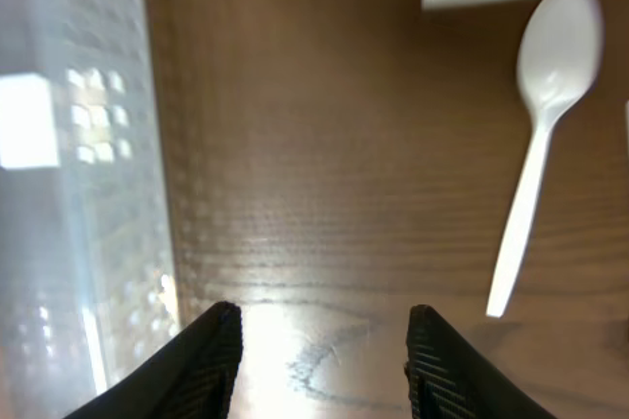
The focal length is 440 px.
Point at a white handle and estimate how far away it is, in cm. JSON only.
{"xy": [516, 237], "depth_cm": 22.4}
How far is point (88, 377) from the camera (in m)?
0.241
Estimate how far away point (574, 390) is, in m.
0.235
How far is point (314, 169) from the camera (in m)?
0.222
